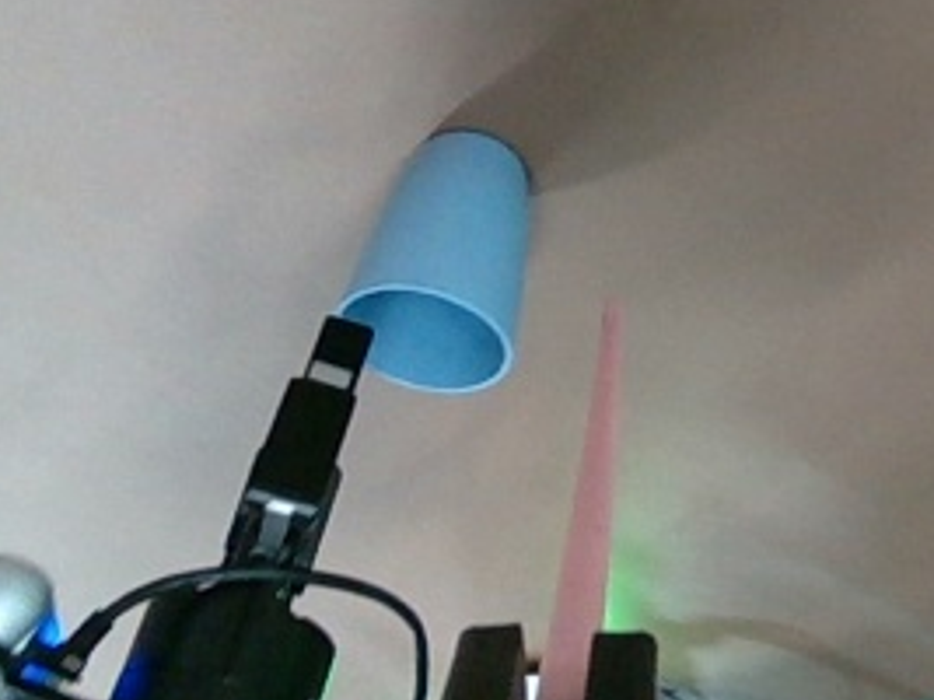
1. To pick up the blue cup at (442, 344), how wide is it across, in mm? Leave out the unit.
69
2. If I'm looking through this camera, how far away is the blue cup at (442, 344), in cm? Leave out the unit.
61.2
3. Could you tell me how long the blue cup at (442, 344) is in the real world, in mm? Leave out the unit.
114
